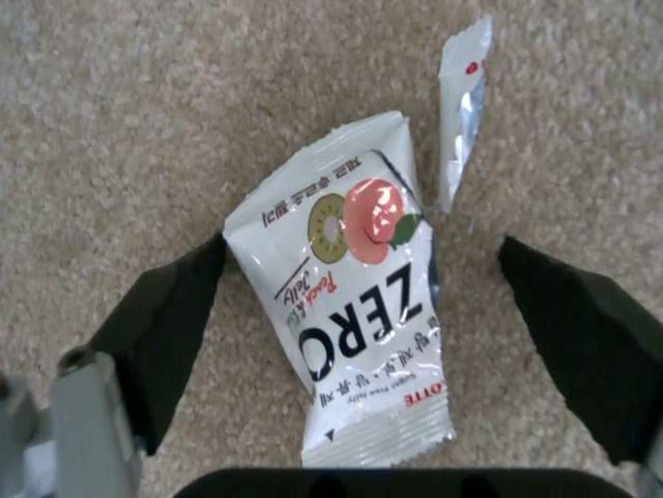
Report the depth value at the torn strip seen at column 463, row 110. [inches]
4.2 in

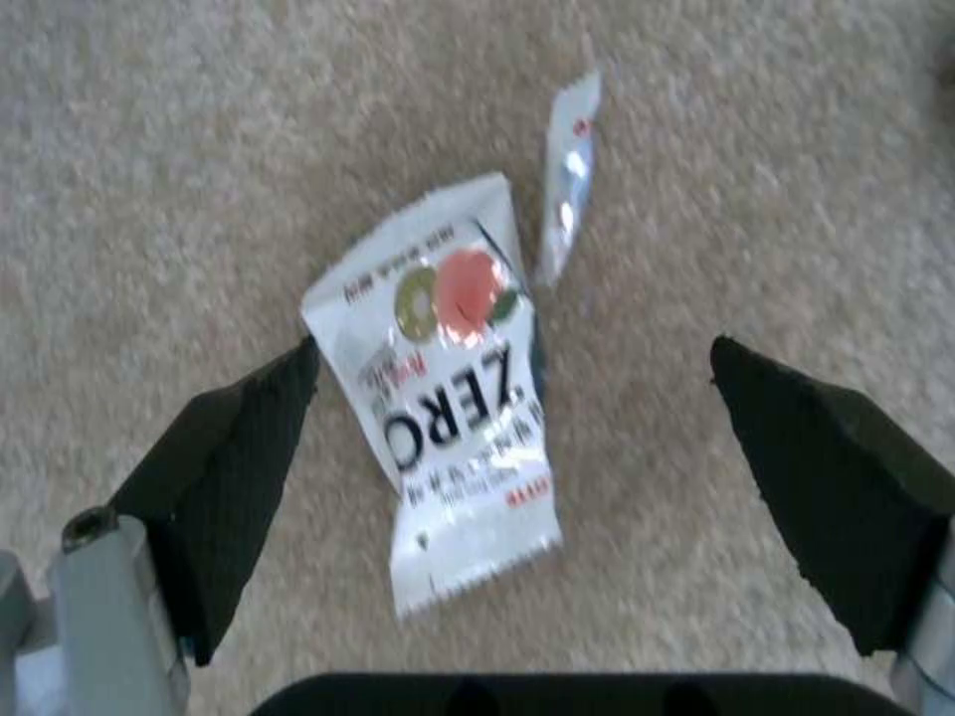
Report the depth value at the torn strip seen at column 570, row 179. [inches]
5.4 in

